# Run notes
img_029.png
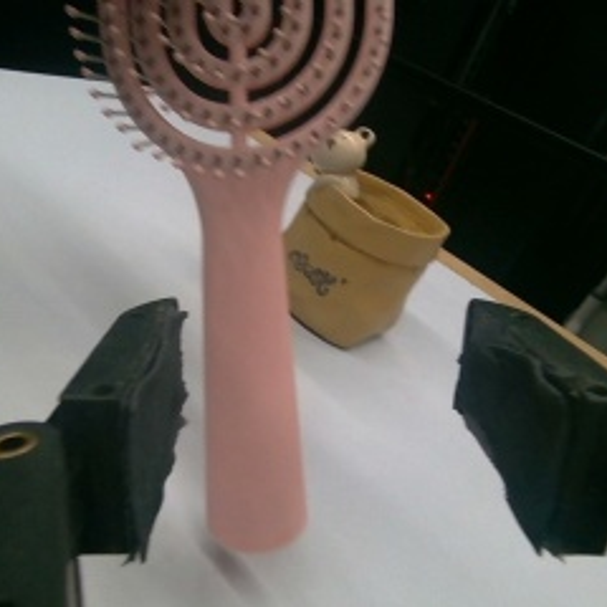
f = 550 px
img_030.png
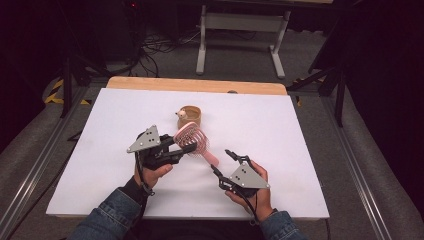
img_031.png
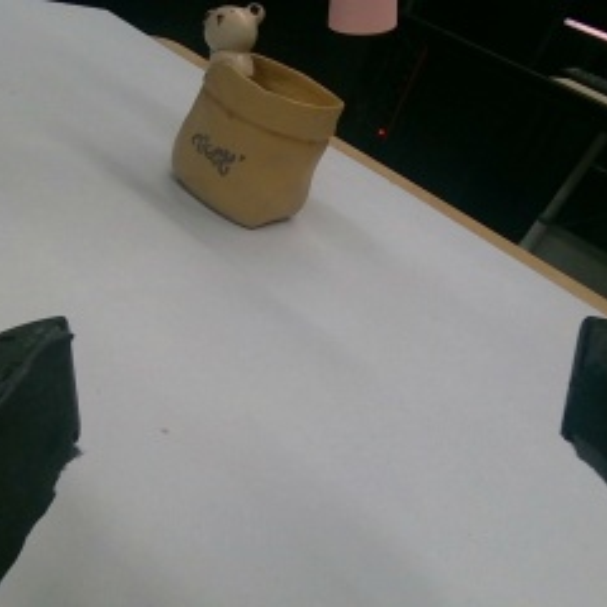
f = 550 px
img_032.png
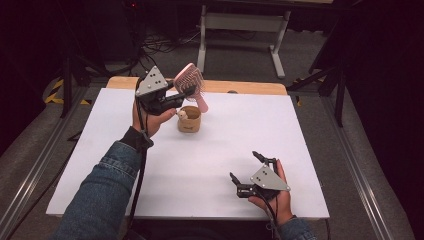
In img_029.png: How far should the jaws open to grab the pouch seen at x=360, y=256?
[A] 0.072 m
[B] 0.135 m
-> [A]
